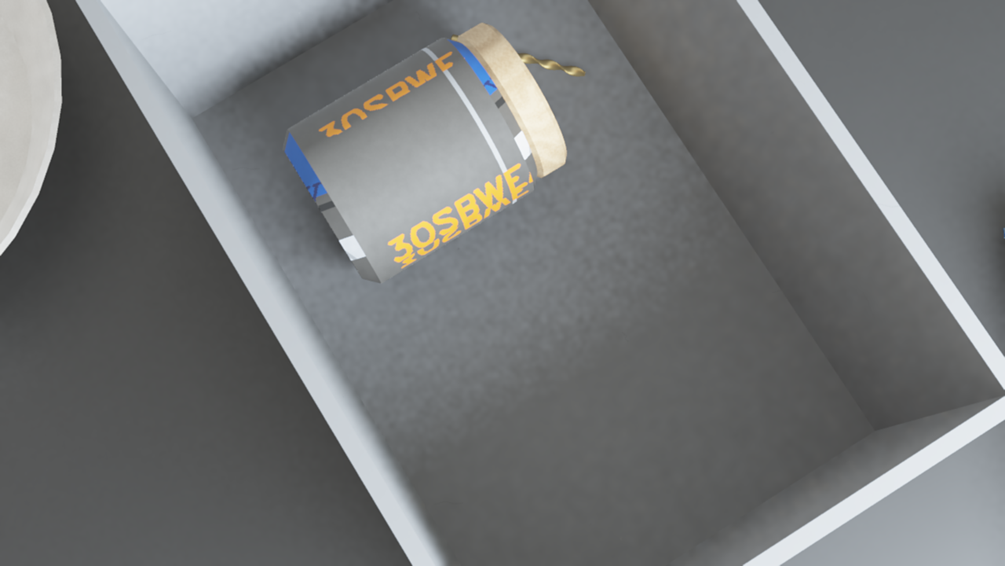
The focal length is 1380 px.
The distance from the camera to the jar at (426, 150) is 560 mm.
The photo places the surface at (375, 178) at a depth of 558 mm.
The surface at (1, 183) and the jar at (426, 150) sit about 215 mm from each other.
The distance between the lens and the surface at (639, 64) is 632 mm.
